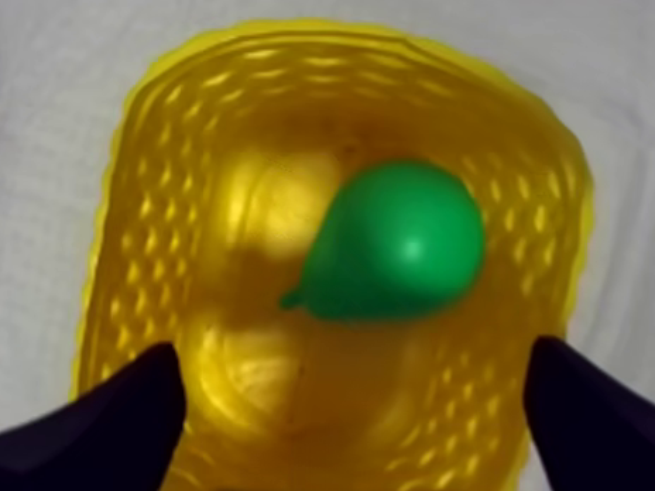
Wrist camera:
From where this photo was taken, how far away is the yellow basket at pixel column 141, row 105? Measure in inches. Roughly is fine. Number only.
7
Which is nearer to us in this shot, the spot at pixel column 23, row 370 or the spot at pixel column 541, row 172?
spot at pixel column 541, row 172
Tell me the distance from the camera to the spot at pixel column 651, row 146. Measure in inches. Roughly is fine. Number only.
11
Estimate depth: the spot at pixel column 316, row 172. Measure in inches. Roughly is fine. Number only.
11
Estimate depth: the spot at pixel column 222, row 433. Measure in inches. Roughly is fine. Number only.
11
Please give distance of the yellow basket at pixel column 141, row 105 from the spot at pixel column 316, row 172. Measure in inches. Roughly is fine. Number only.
4
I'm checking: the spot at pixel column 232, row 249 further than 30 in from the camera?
no
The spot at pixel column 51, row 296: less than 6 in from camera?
no
